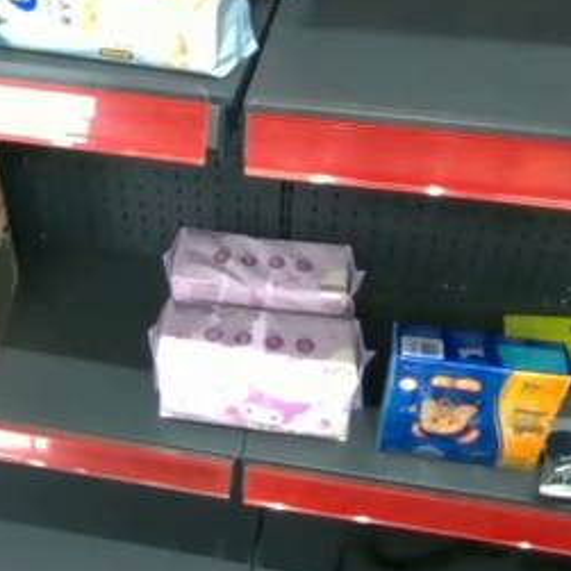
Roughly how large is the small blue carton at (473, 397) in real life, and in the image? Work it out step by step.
Physical size ≈ 16.0 cm
Edge pixels: (386, 384), (557, 411)
Apparent size = sqrt((557 - 386)^2 + (411 - 384)^2) = 173 px
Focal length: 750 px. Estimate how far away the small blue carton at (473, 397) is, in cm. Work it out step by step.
Depth = focal length * physical size / apparent size = 750 * 16.0 / 173 = 69.4 cm
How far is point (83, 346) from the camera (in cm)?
84.4
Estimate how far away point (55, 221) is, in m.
0.95
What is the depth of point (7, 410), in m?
0.77
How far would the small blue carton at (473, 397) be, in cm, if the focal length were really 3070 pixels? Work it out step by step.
Depth = focal length * physical size / apparent size = 3070 * 16.0 / 173 = 283.9 cm
